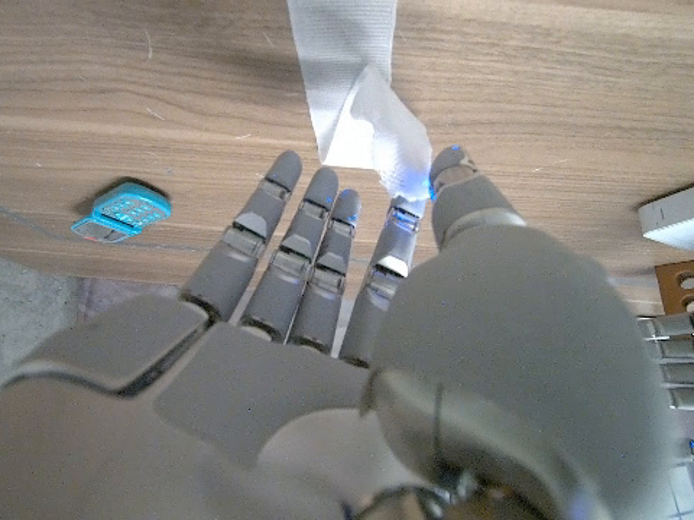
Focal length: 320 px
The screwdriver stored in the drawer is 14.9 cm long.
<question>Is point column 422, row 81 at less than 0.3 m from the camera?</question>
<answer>Yes.</answer>
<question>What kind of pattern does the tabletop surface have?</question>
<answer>Wood grain</answer>
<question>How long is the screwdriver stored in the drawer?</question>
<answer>14.9 cm</answer>
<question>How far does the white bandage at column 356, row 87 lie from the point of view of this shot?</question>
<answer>Approx. 0.189 m.</answer>
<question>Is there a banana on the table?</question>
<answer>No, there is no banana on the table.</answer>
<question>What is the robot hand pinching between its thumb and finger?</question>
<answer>The end of a white fabric strip</answer>
